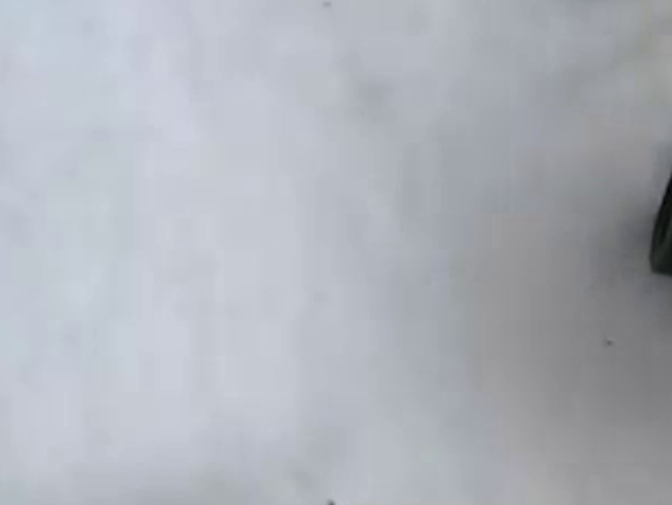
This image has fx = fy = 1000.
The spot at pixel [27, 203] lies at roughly 161 mm from the camera.
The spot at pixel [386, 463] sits 143 mm from the camera.
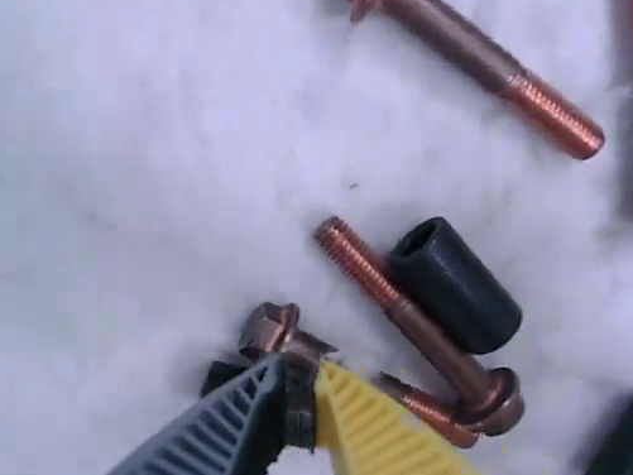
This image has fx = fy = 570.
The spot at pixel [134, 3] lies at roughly 134 mm from the camera.
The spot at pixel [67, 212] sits 148 mm from the camera.
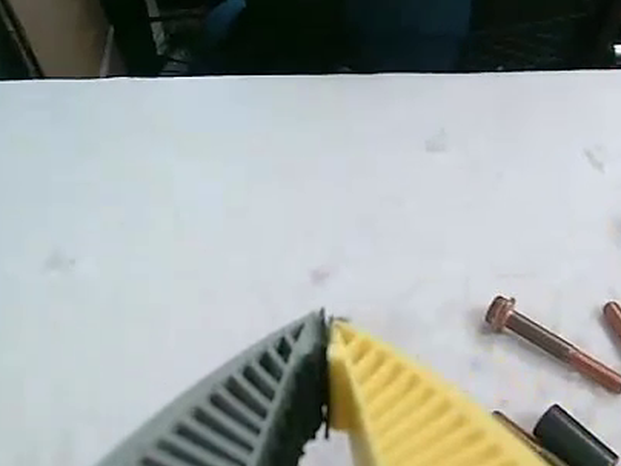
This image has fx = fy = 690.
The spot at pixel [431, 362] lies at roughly 351 mm from the camera.
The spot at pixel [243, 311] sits 379 mm from the camera.
